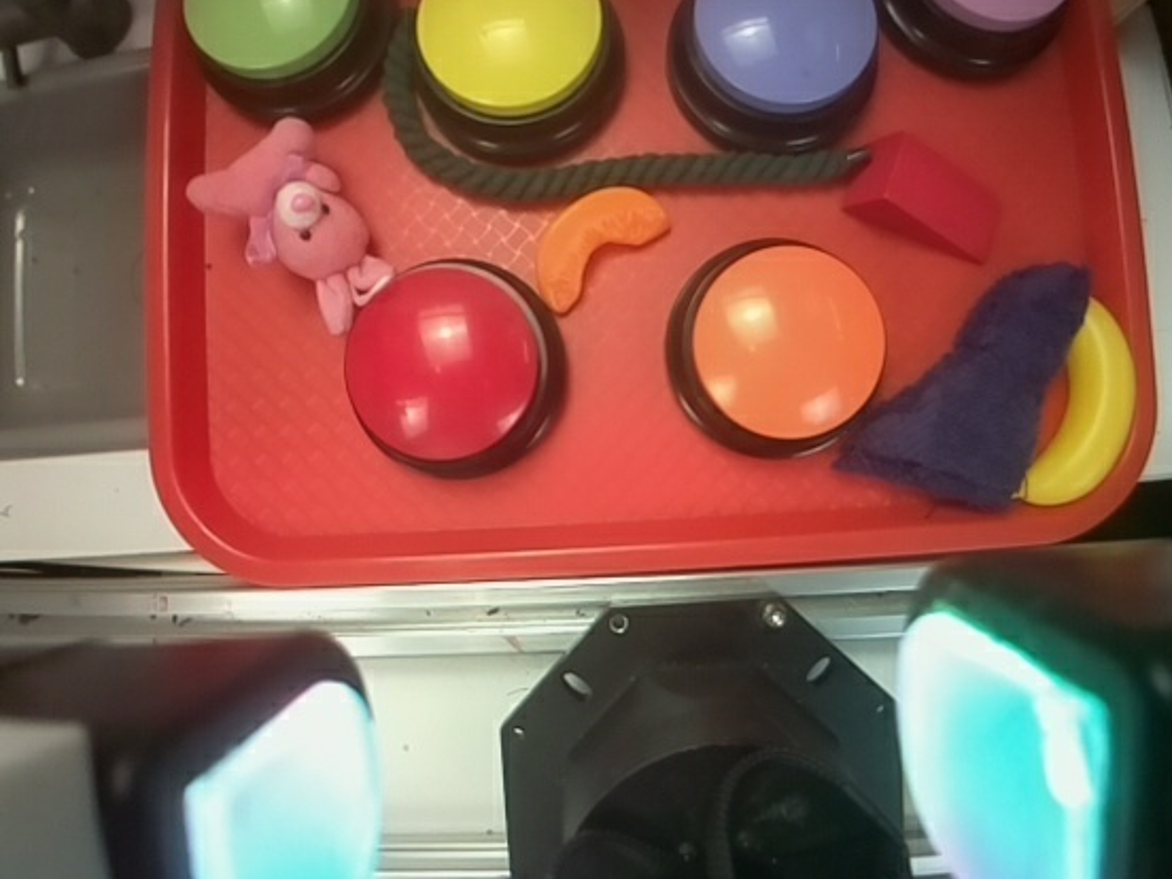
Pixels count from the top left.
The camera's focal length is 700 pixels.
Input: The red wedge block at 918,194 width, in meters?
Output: 0.035 meters or so.
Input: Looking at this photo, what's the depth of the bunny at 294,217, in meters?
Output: That's 0.253 meters.
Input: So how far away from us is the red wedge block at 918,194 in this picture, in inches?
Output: The depth is 10.7 inches.
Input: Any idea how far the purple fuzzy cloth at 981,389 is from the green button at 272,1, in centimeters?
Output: approx 30.7 centimeters
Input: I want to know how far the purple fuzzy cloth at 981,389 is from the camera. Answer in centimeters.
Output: That's 26.1 centimeters.
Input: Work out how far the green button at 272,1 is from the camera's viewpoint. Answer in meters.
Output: Looks like 0.253 meters.
